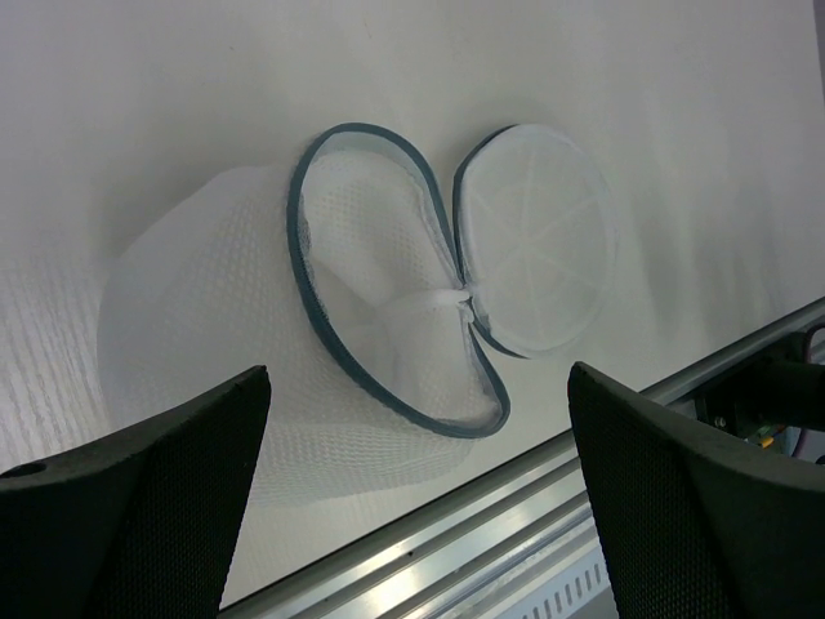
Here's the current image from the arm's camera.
Q1. how much left or right till im lined up with the round lid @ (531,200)
A1. It's 85 millimeters right.

